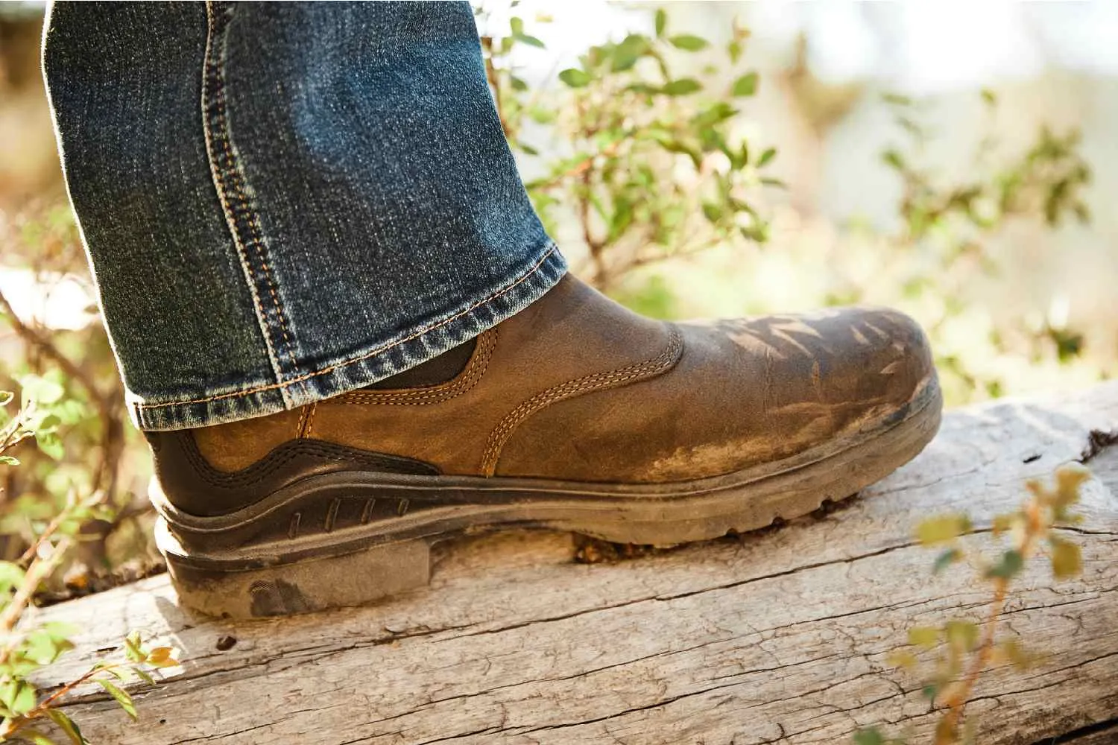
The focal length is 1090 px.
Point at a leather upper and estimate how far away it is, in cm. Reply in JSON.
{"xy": [615, 393], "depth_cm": 42.5}
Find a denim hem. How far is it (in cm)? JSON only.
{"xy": [361, 361], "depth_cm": 38.2}
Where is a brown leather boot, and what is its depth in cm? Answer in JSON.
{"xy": [543, 450], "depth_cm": 42.7}
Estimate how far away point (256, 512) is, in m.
0.410
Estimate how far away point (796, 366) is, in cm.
43.9
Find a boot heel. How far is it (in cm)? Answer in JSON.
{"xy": [299, 581], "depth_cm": 41.8}
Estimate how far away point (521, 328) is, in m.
0.411
